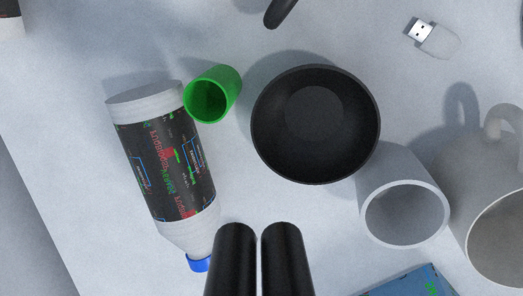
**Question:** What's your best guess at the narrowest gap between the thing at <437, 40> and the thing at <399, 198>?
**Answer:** approx. 6.8 cm

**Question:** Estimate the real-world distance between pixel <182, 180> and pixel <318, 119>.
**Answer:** approx. 11.4 cm

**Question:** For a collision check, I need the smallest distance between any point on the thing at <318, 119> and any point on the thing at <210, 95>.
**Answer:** approx. 1.5 cm

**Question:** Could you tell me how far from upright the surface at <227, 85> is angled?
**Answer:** approx. 0°

